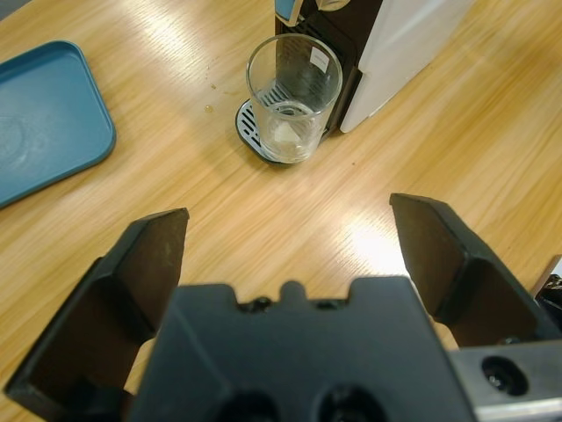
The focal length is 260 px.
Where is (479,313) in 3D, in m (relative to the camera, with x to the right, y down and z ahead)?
(0.056, 0.025, 0.076)

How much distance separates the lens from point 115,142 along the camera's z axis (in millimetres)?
287

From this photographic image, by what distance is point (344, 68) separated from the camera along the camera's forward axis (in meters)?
0.206

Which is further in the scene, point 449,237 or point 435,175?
point 435,175

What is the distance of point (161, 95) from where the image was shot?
0.992 feet

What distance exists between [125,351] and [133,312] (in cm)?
1.2

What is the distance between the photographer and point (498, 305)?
69 millimetres

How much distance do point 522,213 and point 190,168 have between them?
38.7 centimetres

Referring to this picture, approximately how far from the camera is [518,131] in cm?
32.5

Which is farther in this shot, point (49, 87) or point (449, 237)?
point (49, 87)

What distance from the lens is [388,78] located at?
25.6 cm

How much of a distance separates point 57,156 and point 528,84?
589mm

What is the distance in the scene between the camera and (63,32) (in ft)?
1.017

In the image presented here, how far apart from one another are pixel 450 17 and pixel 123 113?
0.351 metres

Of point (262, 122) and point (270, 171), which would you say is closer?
point (262, 122)

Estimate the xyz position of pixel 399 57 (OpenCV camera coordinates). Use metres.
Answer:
(0.099, -0.150, 0.228)

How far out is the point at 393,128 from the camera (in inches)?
12.36
